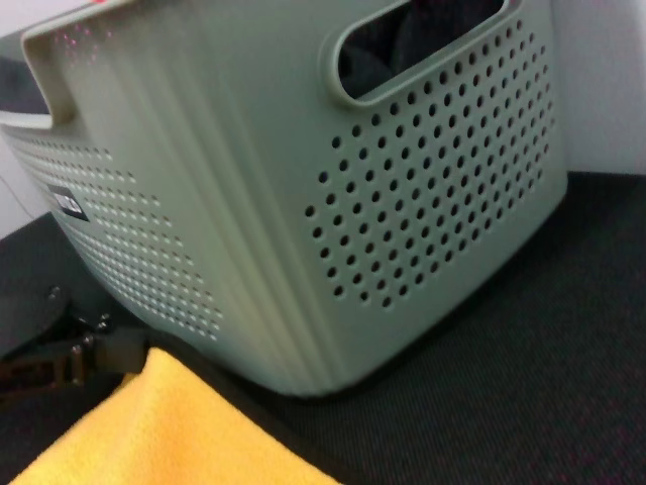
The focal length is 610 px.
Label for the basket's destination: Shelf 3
[request] Between the surface at (78,62) and the point at (606,81), what's the distance (cm)? Answer in a sentence.
[reply] In the real scene, the surface at (78,62) and the point at (606,81) are separated by 27.6 centimeters, point to point.
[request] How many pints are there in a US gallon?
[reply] There are 8 pints in a US gallon.
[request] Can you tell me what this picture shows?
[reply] A grey-green plastic basket with rows of small holes sits on a black fabric surface, with a yellow-orange cloth and a dark mechanical part in front of it.
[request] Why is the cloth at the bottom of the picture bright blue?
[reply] It isn't blue; it's yellow-orange.
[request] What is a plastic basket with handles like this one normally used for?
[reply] It is normally used for storing or carrying household items such as laundry.
[request] Determine the additional camera distance of the surface at (504,208) over the surface at (78,62). Give it in cm. Answer in a sentence.
[reply] The depth of the surface at (504,208) minus the depth of the surface at (78,62) comes out to 8.8 centimeters.
[request] depth of the surface at (575,324)
Give it in cm. Answer in a sentence.
[reply] From the lens, the surface at (575,324) is about 28.0 centimeters away.
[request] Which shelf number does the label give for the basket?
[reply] Shelf 3.
[request] Depth reading at the point at (606,81) (cm)? Answer in a sentence.
[reply] Seen from the camera, the point at (606,81) lies at a depth of 34.6 centimeters.
